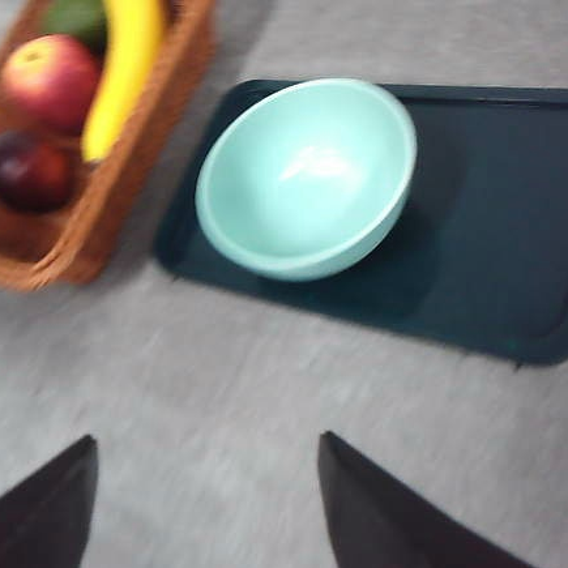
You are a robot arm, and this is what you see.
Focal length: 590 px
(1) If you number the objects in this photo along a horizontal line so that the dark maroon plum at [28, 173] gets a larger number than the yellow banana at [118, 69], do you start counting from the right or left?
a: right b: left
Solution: a
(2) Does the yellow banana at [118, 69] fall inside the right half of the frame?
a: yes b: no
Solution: b
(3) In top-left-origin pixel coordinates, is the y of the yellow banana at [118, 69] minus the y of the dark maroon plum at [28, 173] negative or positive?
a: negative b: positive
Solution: a
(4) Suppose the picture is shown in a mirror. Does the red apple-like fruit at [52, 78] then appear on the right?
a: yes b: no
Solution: a
